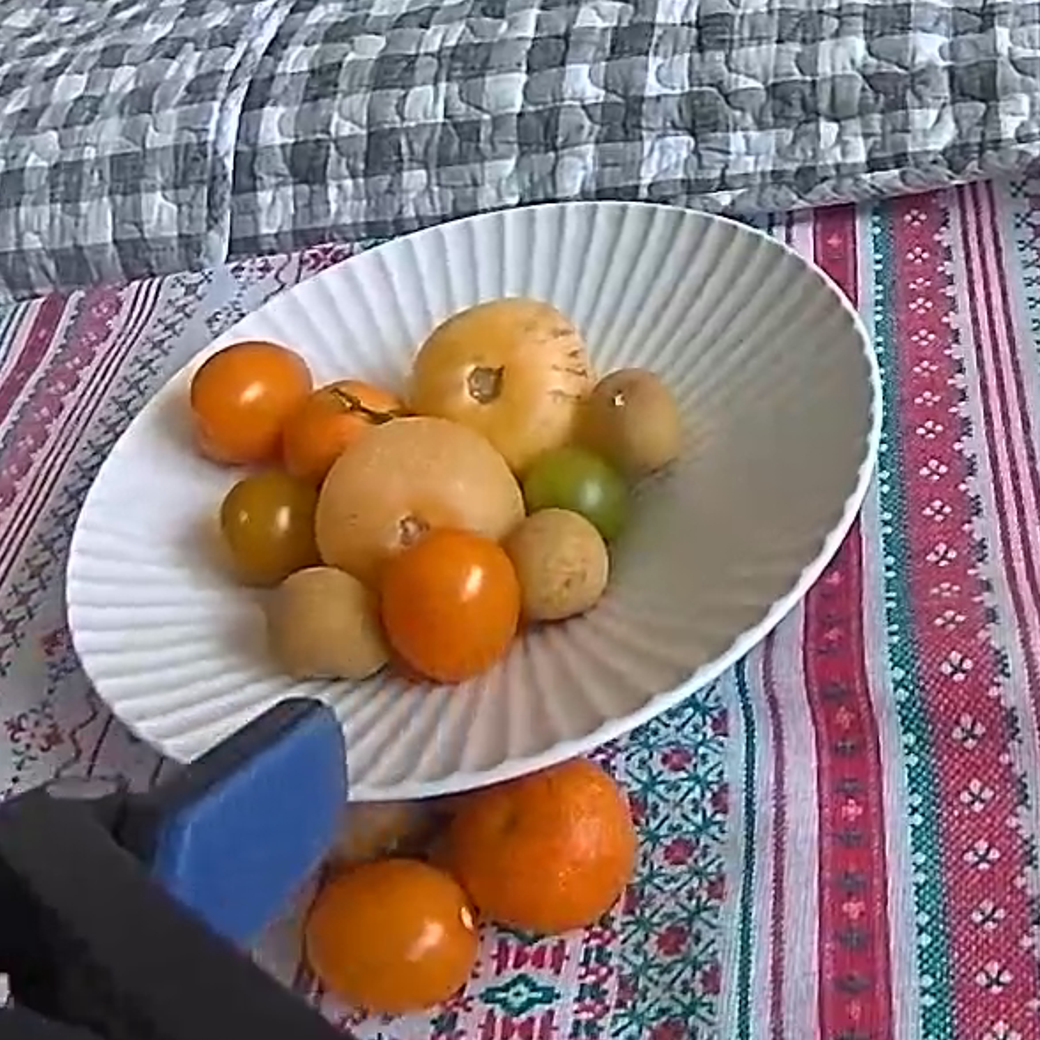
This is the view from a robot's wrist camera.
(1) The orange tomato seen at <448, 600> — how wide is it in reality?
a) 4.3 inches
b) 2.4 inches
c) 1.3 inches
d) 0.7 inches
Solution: c
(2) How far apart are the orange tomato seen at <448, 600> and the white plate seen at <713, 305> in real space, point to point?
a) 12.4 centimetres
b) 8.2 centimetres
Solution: a
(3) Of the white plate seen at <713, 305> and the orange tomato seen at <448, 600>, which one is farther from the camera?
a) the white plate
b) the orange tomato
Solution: a
